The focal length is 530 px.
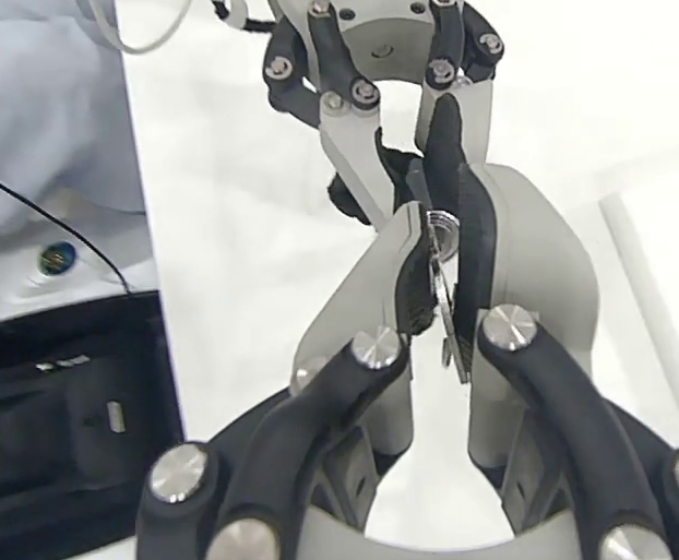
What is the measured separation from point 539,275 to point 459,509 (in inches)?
14.60

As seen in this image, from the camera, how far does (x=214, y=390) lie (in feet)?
1.51

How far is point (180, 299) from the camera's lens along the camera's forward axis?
0.47m

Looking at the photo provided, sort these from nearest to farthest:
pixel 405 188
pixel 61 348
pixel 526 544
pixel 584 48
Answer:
1. pixel 526 544
2. pixel 405 188
3. pixel 584 48
4. pixel 61 348

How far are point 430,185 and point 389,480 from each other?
1.022ft

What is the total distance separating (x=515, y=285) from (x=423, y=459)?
0.36 m

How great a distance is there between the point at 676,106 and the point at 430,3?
37.4 cm

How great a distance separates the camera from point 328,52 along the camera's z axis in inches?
6.88

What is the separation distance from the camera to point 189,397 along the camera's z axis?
0.46 m

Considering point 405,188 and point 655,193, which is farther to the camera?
point 655,193

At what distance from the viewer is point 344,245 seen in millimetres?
457

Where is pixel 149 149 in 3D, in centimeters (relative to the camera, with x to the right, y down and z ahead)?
(-16.8, -11.8, 49.8)

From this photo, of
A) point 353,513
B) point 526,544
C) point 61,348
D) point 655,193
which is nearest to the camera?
point 526,544

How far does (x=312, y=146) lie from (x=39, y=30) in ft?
1.24

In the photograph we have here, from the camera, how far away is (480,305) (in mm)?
100

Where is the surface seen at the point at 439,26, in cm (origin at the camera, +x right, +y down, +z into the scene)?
(3.4, -9.2, 17.8)

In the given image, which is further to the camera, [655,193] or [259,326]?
[259,326]

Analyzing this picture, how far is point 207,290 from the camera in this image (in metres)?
0.47

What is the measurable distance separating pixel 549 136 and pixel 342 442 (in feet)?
1.41

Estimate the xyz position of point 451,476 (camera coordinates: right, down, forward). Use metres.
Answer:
(0.085, 0.152, 0.420)

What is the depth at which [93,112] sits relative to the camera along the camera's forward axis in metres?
0.63

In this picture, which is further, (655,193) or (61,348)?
(61,348)

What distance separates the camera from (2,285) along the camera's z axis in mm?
767
